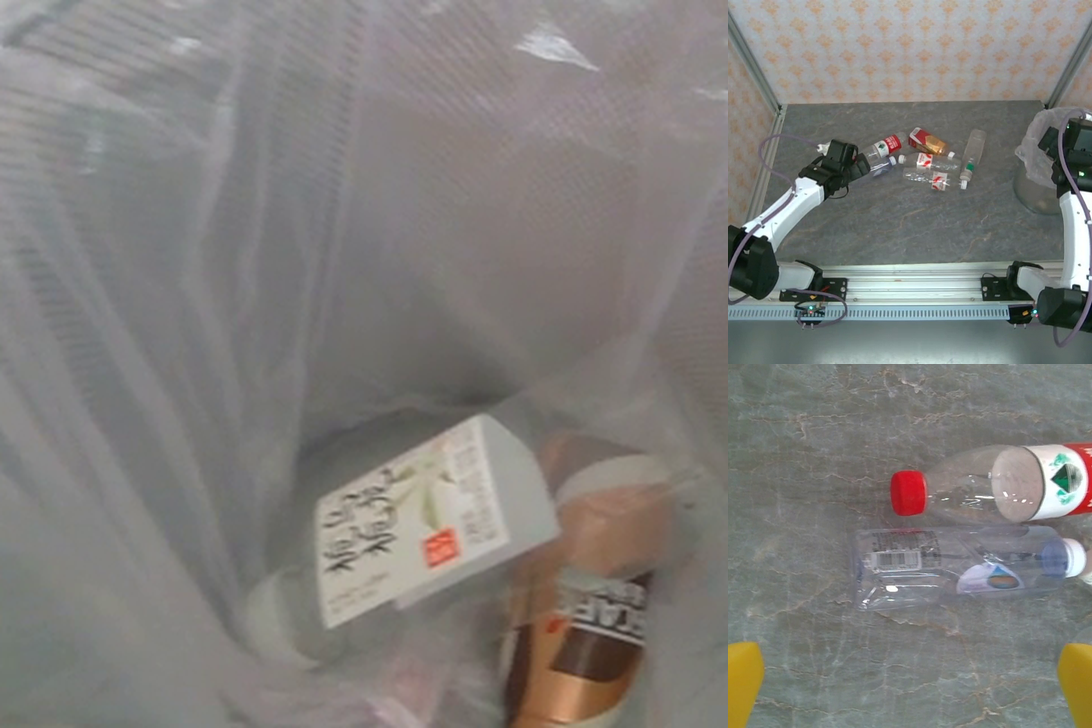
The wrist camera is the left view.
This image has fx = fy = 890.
For the copper-brown-labelled bottle located at (x=575, y=660), what's the left/right correction for the gripper?
6.7 centimetres to the right.
Using the camera on my hand, how far up or down is the copper-brown-labelled bottle located at (x=575, y=660) from where I point?
19.7 centimetres down.
How much reach is still needed along the approach axis to get level with the copper-brown-labelled bottle located at (x=575, y=660)?
15.6 centimetres.
